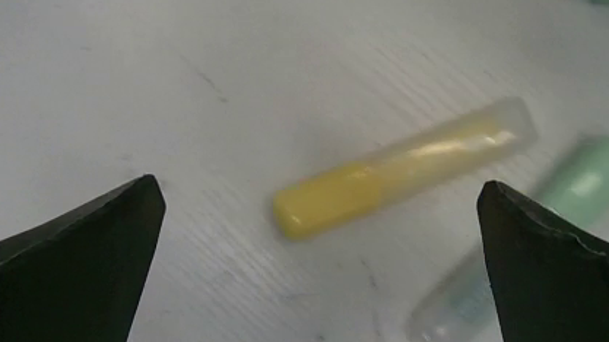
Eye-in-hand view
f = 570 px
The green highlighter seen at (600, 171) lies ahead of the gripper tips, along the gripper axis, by 6.2 cm.
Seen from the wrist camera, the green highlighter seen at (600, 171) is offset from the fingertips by 11.8 cm to the right.
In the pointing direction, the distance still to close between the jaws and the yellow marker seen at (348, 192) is 5.0 cm.
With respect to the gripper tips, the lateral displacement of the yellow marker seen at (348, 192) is 0.8 cm to the right.
